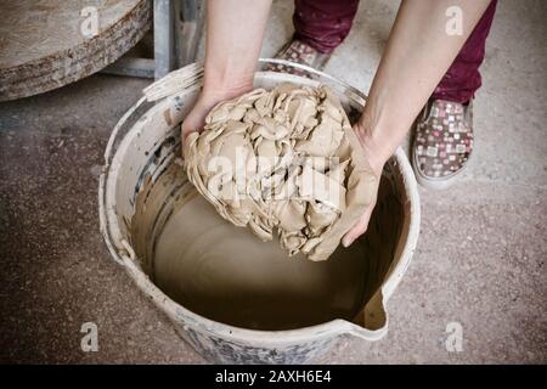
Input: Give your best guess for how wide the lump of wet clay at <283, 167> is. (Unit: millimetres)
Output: Roughly 187 millimetres.
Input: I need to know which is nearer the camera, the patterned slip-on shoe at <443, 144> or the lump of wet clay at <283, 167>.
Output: It's the lump of wet clay.
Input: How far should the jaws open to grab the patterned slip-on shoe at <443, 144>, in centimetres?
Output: Probably around 8.5 centimetres.
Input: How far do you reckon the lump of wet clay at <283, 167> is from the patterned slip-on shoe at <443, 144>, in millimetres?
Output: Somewhere around 391 millimetres.
